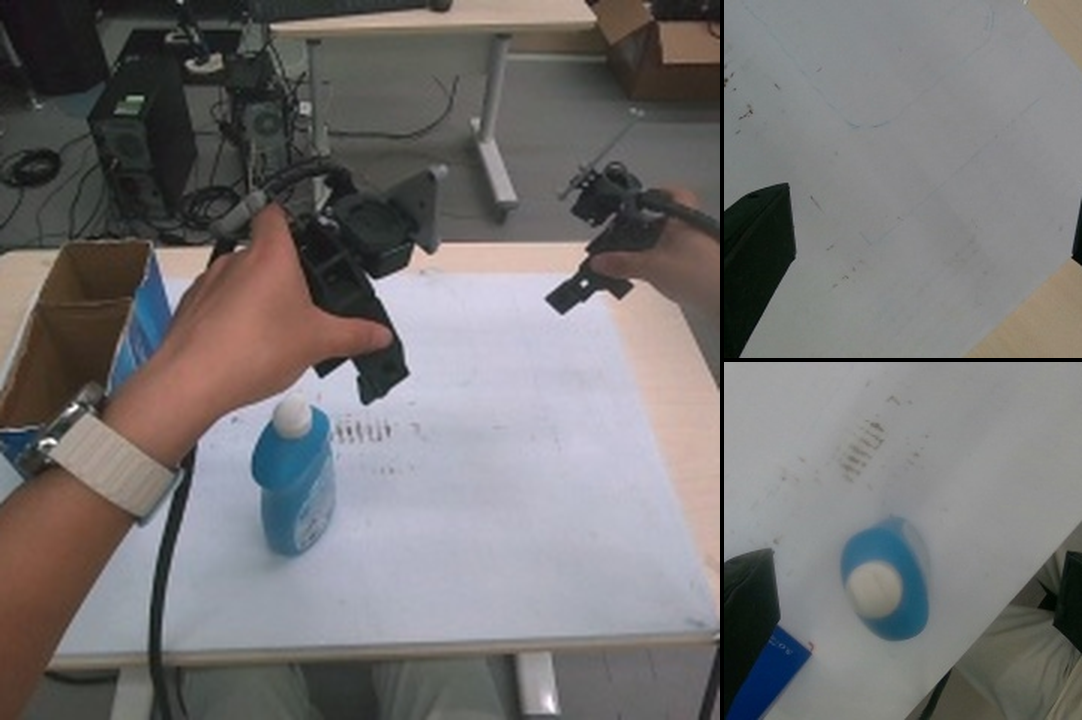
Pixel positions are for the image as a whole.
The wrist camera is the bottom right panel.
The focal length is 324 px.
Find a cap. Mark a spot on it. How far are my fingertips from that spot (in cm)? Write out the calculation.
Where the fingertips would meet: pixel (913, 559), depth: about 11.2 cm
Cap: pixel (873, 588), depth: about 17.9 cm
Forward = object depth - fingertip depth = 17.9 - 11.2 = 6.7 cm
Right of the fingertips: about -1.5 cm
Down from the fingertips: about 2.0 cm
Distance = sqrt(forward^2 + right^2 + down^2) = sqrt(6.7^2 + (-1.5)^2 + 2.0^2) = 7.2 cm
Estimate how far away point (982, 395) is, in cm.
34.1
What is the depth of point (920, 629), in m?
0.22
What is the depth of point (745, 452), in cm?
38.6
